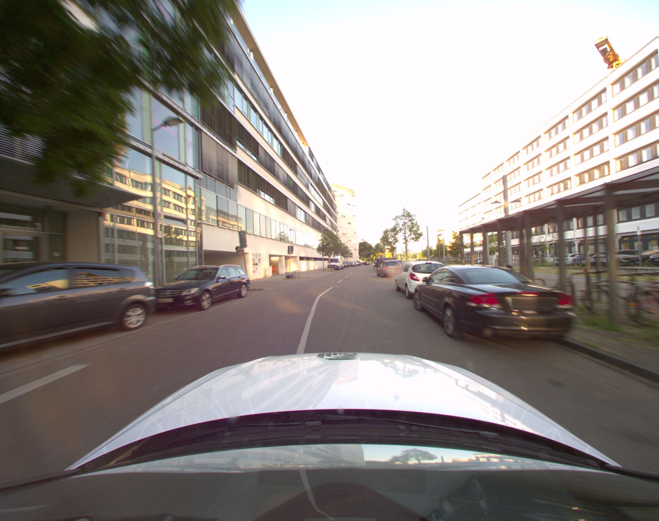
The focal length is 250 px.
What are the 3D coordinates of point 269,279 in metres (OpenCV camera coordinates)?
(-5.95, 1.87, 22.53)

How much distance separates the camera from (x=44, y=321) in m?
4.20

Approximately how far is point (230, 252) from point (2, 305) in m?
16.1

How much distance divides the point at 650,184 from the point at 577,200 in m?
1.25

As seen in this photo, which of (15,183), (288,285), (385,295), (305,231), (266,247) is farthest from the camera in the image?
(305,231)

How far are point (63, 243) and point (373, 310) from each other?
12488mm

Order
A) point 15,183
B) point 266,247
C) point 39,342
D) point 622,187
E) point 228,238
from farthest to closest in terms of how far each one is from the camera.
1. point 266,247
2. point 228,238
3. point 15,183
4. point 622,187
5. point 39,342

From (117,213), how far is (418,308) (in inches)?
487

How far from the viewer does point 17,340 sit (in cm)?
385

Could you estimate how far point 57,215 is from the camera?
32.6ft

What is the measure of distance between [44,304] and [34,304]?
0.11m

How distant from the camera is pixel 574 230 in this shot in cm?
3787

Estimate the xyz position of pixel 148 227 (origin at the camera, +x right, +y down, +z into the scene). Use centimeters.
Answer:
(-902, -151, 1197)

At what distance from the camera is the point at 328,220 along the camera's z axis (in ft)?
214

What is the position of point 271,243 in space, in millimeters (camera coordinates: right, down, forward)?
(-6810, -1649, 26896)

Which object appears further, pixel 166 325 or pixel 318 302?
pixel 318 302

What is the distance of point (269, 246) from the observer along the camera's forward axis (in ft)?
86.5

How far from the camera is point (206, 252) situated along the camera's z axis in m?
17.9

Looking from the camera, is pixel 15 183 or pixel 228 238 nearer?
pixel 15 183

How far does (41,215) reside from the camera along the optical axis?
1007cm

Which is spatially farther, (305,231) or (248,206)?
(305,231)

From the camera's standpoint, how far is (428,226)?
3958cm

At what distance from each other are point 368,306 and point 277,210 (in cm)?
2289
